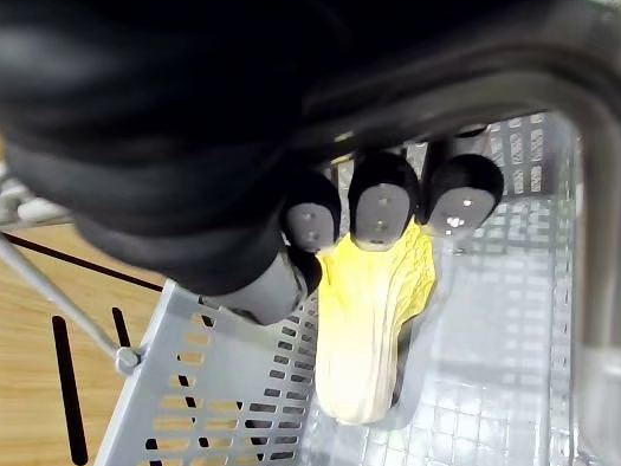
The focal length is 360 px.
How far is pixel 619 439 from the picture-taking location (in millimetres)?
76

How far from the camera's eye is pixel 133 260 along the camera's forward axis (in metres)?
0.07

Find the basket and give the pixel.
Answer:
(179, 435)

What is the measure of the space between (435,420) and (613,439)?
0.777 ft

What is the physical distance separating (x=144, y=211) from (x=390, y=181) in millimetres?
55

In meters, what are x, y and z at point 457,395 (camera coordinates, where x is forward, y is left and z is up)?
(0.284, -0.121, -0.134)

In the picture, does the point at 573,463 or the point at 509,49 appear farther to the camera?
the point at 573,463

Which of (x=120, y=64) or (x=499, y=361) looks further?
(x=499, y=361)

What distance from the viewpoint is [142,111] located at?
0.160 ft

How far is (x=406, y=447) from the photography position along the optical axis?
286 mm

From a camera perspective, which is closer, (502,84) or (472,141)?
(502,84)

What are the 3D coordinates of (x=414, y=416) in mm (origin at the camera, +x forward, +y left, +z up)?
(292, -88, -156)

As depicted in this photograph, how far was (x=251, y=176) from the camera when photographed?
0.07 m

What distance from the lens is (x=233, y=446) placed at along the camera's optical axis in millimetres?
273

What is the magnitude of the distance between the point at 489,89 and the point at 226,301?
7.3cm

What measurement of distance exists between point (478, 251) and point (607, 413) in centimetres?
26.3

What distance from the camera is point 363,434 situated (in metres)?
0.31

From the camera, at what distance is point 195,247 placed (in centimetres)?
6.9
